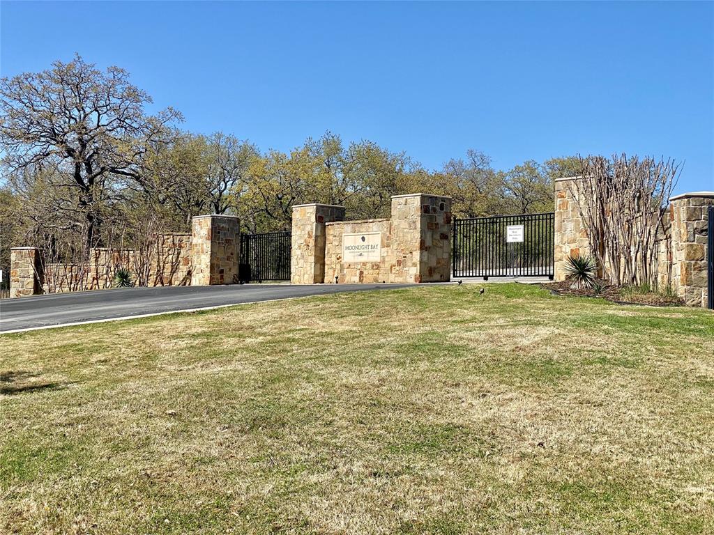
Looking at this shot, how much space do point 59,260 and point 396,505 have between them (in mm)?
28056

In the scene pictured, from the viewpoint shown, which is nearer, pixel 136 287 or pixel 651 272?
pixel 651 272

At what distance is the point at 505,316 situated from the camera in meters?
9.91

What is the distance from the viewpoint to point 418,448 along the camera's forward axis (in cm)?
459

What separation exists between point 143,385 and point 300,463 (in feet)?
9.45

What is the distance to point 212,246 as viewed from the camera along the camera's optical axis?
79.1ft

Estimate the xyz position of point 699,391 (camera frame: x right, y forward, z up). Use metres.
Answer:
(3.14, 5.77, -1.14)

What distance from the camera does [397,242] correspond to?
19.1 m

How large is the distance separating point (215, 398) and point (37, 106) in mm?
30158

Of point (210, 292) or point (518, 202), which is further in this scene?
point (518, 202)

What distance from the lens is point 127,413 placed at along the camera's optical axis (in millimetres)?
5574

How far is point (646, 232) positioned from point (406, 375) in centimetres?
847

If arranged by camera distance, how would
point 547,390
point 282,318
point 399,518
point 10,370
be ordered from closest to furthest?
1. point 399,518
2. point 547,390
3. point 10,370
4. point 282,318

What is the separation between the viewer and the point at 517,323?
9.02 m

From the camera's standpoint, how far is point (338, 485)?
13.2 feet

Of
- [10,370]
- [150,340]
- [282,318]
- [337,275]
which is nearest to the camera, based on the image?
[10,370]

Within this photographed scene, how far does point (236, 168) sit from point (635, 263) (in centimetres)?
3590

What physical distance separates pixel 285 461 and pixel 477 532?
5.03 feet

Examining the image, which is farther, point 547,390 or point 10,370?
point 10,370

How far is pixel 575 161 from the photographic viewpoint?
47094 mm

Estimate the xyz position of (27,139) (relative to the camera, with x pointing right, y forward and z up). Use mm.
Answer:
(-15973, 30516, 6203)

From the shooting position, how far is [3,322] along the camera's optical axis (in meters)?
12.6

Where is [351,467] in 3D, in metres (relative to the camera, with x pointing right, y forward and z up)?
(-0.04, 4.29, -1.37)
